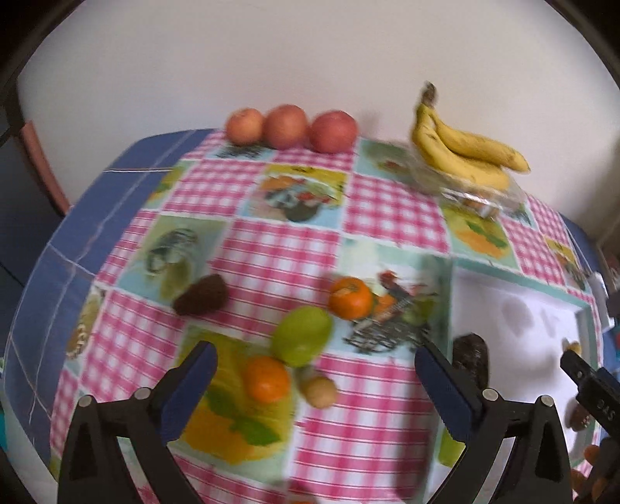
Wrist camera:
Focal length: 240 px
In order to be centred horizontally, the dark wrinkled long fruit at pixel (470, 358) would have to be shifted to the left.
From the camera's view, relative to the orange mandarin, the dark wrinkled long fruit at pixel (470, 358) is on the right.
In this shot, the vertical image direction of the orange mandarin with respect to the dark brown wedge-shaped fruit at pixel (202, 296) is down.
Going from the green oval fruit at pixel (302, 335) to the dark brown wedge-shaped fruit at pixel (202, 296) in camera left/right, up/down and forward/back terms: 8.5 centimeters left, 2.3 centimeters up and 2.2 centimeters forward.
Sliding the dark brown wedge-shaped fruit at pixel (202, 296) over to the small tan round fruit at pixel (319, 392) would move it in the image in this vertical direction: down.
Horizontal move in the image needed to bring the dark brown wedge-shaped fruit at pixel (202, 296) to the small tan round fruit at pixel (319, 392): right.
